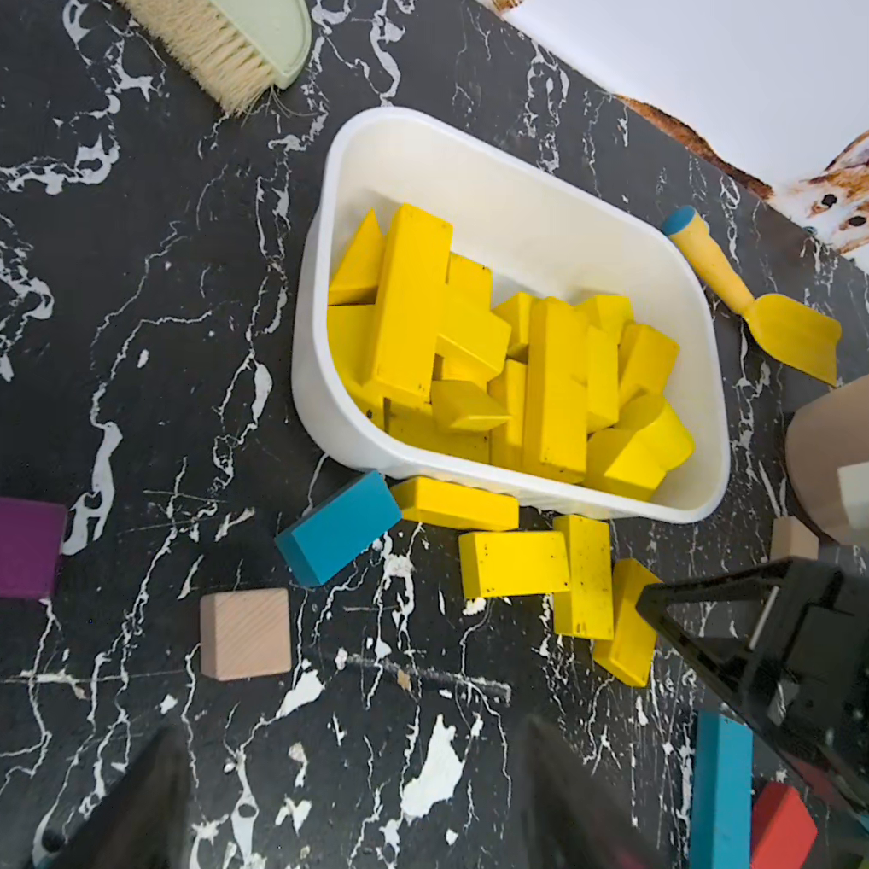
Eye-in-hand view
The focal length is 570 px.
how far r the fingers from the teal block at (x=339, y=529)
roughly 15.0 centimeters
In the approach direction, what's the distance between the fingertips and the yellow building block at (x=510, y=562)?
roughly 17.0 centimeters
From the gripper's perspective, how far above or below its aim is the white tub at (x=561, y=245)?
2.8 centimeters up
